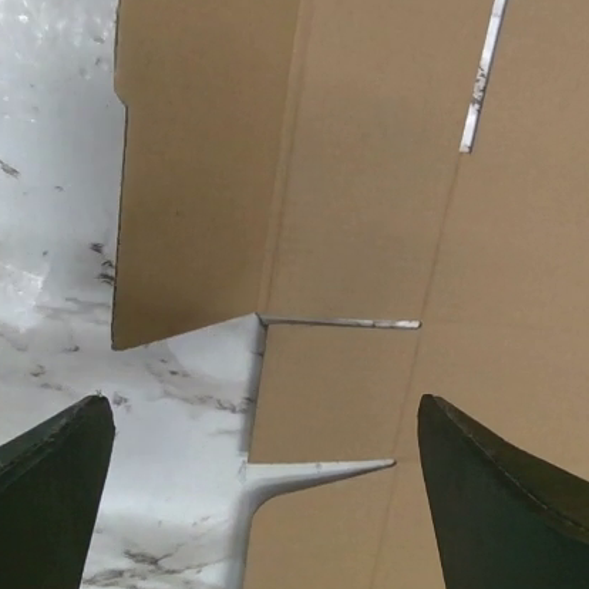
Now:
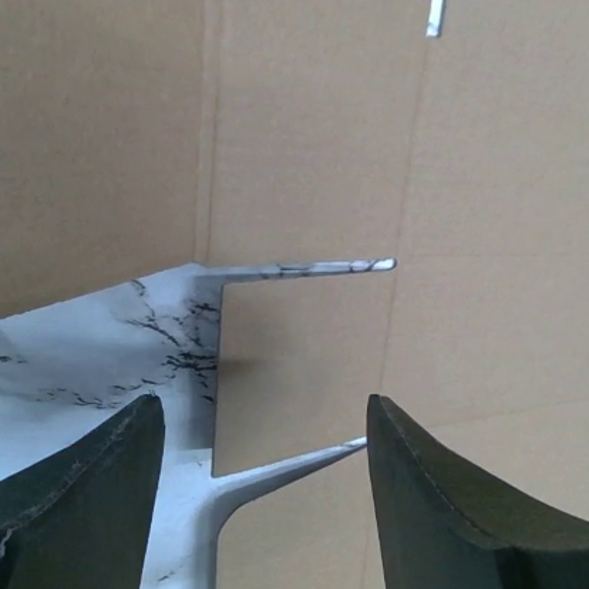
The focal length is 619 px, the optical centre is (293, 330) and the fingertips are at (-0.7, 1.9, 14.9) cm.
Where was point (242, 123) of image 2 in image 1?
[302, 215]
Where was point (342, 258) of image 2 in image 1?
[375, 317]
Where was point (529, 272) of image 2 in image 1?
[547, 339]
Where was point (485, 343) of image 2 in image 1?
[501, 394]
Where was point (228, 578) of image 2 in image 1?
[257, 558]
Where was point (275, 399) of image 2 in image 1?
[307, 416]
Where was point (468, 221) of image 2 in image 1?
[489, 294]
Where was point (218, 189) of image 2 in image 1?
[279, 262]
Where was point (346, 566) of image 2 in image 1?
[360, 562]
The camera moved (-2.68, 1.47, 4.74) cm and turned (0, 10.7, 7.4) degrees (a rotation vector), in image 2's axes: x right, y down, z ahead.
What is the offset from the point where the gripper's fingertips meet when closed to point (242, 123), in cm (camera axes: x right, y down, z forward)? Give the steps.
Match in image 1: (302, 215)
Lens distortion: small
With the camera's turn undone = (302, 215) rotated by (0, -10.7, -7.4) degrees = (170, 220)
Shift in y = 220 - 123 = 97 px
Pixels from centre = 220 - 330 = -110 px
Depth = (focal length * move down - pixels from centre * move ahead) / shift = (619 * 1.47 - (-110) * 4.74) / 97 = (909.93 - (-521.4)) / 97 = 1431.33 / 97 = 14.8 cm
Right of the camera = (x - centre x) * depth / focal length = (242 - 293) * 14.8 / 619 = -1.2 cm
Down from the camera = (y - centre y) * depth / focal length = (123 - 330) * 14.8 / 619 = -4.9 cm
From the fingertips = (right, down, depth) - fingertips = (-1.2, -4.9, 14.8) - (-0.7, 1.9, 14.9) = (-0.5, -6.8, -0.1) cm
Would the fingertips close on that exact spot? no
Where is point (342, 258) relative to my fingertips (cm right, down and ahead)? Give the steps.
Match in image 1: (375, 317)
Lens distortion: small
With the camera's turn undone = (375, 317) rotated by (0, -10.7, -7.4) degrees = (257, 314)
Shift in x = 257 - 342 = -85 px
Pixels from centre = 257 - 293 = -36 px
Depth = (focal length * move right - pixels from centre * move ahead) / shift = (619 * (-2.68) - (-36) * 4.74) / (-85) = (-1658.92 - (-170.64)) / (-85) = -1488.28 / (-85) = 17.5 cm
Right of the camera = (x - centre x) * depth / focal length = (342 - 293) * 17.5 / 619 = 1.4 cm
Down from the camera = (y - centre y) * depth / focal length = (258 - 330) * 17.5 / 619 = -2.0 cm
From the fingertips = (right, down, depth) - fingertips = (1.4, -2.0, 17.5) - (-0.7, 1.9, 14.9) = (2.1, -3.9, 2.6) cm
Would the fingertips close on that exact spot? no
